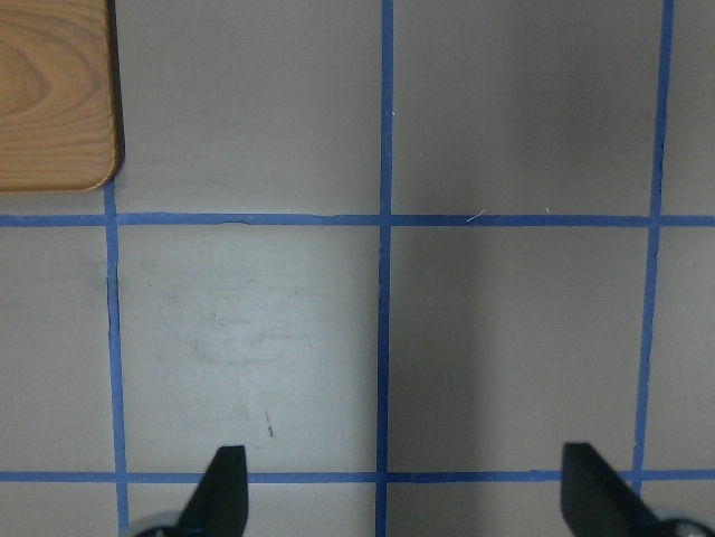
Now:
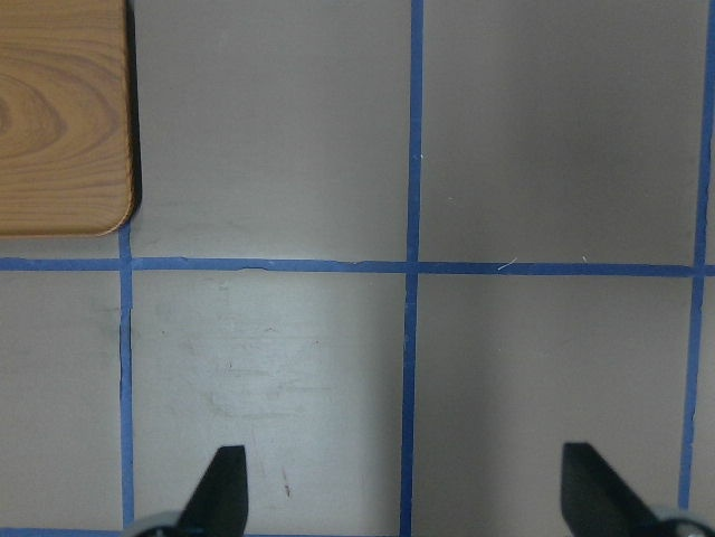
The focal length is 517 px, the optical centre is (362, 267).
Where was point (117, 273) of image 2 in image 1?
[103, 228]
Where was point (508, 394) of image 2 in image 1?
[477, 339]
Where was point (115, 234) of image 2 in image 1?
[100, 190]
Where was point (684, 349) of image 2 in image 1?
[640, 295]
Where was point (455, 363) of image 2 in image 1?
[426, 310]
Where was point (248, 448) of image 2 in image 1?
[233, 394]
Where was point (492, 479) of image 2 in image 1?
[461, 418]
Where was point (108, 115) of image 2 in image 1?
[91, 75]
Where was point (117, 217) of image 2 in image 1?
[102, 174]
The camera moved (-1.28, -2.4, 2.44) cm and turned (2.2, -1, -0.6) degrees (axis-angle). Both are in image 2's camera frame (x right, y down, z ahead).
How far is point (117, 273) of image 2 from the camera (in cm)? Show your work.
Same point in image 1: (103, 228)
Lens distortion: small
With the camera's turn undone = (103, 228) rotated by (-2.2, 1, 0.6) degrees = (115, 246)
Shift in y = 246 - 273 = -27 px
Pixels from centre = 246 - 267 = -21 px
Depth = (focal length × move down - pixels from centre × move ahead) / shift = (517 × (-2.4) - (-21) × 2.44) / (-27) = (-1240.8 - (-51.24)) / (-27) = -1189.56 / (-27) = 44.1 cm
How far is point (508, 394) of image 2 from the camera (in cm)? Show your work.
Same point in image 1: (477, 339)
Lens distortion: small
With the camera's turn undone = (477, 339) rotated by (-2.2, 1, 0.6) degrees = (486, 361)
Shift in y = 361 - 394 = -33 px
Pixels from centre = 361 - 267 = 94 px
Depth = (focal length × move down - pixels from centre × move ahead) / shift = (517 × (-2.4) - 94 × 2.44) / (-33) = (-1240.8 - 229.36) / (-33) = -1470.16 / (-33) = 44.6 cm
